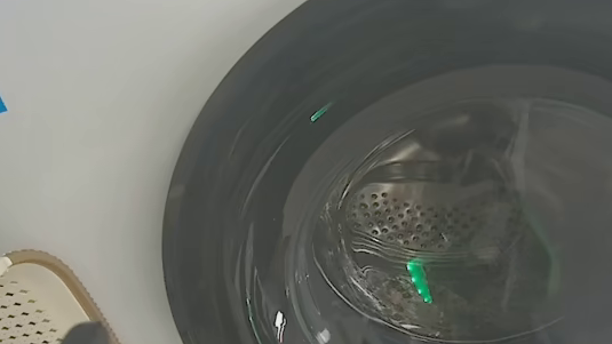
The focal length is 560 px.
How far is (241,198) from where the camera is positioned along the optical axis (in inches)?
15.30

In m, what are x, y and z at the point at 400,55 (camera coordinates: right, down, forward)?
(0.053, -0.065, 0.341)

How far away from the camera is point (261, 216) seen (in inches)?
15.71

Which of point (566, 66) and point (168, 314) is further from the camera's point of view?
point (168, 314)

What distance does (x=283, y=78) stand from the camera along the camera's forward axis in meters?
0.34

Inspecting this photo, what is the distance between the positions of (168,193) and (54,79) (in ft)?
0.38

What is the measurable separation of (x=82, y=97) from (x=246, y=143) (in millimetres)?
130

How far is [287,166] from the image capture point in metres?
0.38

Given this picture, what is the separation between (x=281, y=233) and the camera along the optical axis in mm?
415

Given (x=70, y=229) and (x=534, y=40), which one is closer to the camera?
(x=534, y=40)

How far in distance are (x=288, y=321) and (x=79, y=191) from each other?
0.653 ft

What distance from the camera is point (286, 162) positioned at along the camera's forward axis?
378mm

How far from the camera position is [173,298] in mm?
434

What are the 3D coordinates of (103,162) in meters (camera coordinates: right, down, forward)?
(-0.155, -0.007, 0.420)

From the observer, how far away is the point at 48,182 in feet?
1.43

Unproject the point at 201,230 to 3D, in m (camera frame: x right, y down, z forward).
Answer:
(-0.075, 0.043, 0.402)

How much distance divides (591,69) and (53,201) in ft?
1.28

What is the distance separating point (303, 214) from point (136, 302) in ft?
0.61

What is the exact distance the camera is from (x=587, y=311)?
0.47m

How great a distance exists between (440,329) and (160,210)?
278mm

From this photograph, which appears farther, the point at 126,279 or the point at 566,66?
the point at 126,279
